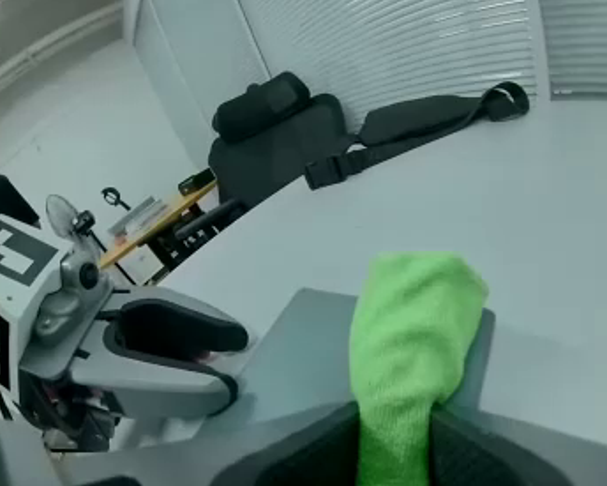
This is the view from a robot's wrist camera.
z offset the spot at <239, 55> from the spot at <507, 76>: 79.6 cm
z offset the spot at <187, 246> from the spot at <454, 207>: 115.9 cm
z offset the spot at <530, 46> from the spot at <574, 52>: 7.1 cm
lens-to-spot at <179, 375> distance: 14.6 cm
